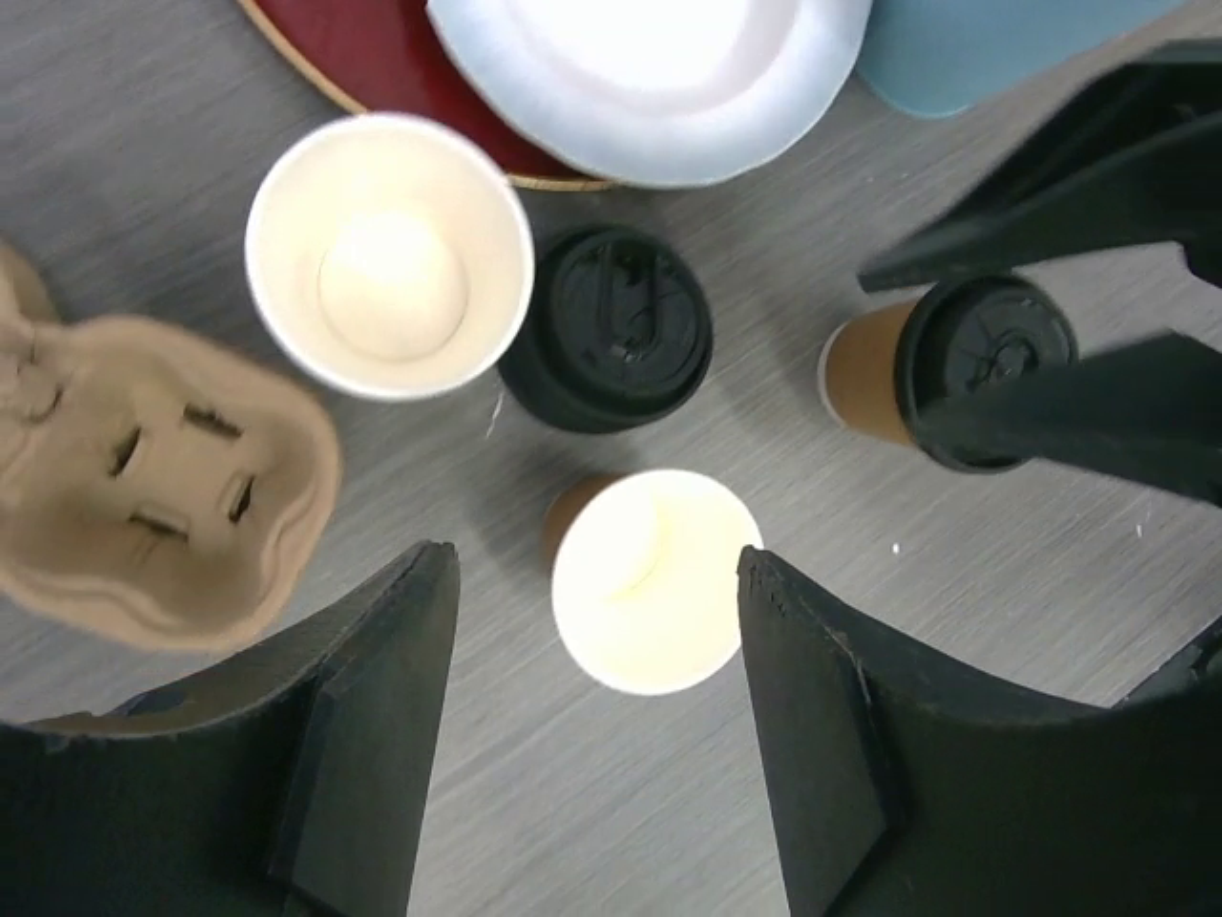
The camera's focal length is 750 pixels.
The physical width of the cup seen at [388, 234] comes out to 0.09 meters.
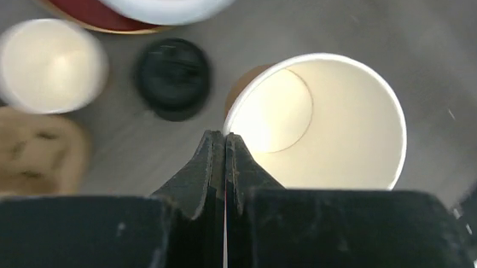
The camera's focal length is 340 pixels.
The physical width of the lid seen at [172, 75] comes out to 0.10 meters.
